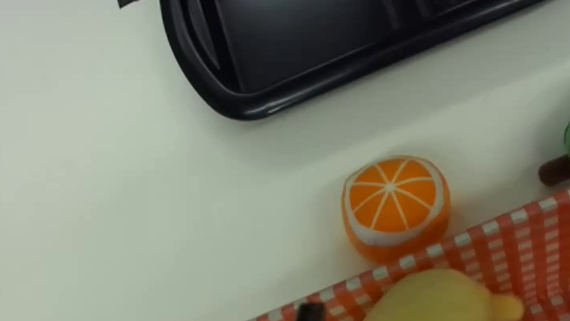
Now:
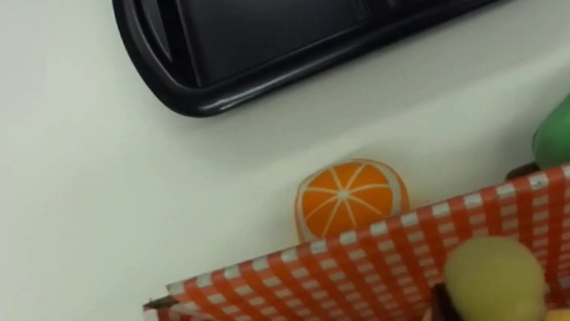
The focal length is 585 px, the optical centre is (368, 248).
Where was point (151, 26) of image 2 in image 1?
[199, 37]
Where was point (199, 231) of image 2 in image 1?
[245, 228]
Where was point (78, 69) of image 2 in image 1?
[125, 79]
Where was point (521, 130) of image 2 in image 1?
[550, 127]
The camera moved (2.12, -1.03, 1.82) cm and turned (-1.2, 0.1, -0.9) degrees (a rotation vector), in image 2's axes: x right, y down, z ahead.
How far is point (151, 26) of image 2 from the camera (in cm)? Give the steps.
In image 1: (199, 37)
Lens distortion: small
Corrected for the turn = (199, 37) rotated by (1.2, -0.1, 0.9) degrees = (200, 20)
Parallax in x = 200 − 151 = 49 px
Pixels from centre = 200 − 368 = -168 px
Depth = (focal length × move right − pixels from centre × move ahead) ÷ parallax = (585 × 2.12 − (-168) × 1.82) ÷ 49 = (1240.2 − (-305.76)) ÷ 49 = 1545.96 ÷ 49 = 31.6 cm
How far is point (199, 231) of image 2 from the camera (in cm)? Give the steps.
In image 1: (245, 228)
Lens distortion: small
Corrected for the turn = (245, 228) rotated by (1.2, -0.1, 0.9) degrees = (244, 214)
Parallax in x = 244 − 199 = 45 px
Pixels from centre = 244 − 368 = -124 px
Depth = (focal length × move right − pixels from centre × move ahead) ÷ parallax = (585 × 2.12 − (-124) × 1.82) ÷ 45 = (1240.2 − (-225.68)) ÷ 45 = 1465.88 ÷ 45 = 32.6 cm
